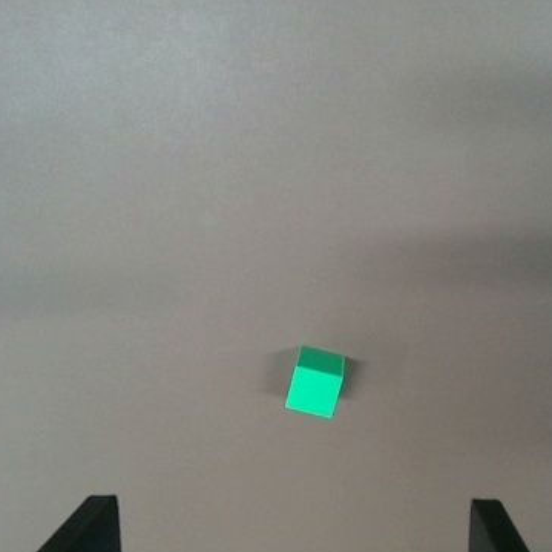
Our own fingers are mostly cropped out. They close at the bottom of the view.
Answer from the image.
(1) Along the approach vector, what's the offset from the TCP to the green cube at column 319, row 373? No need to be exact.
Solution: 25 cm
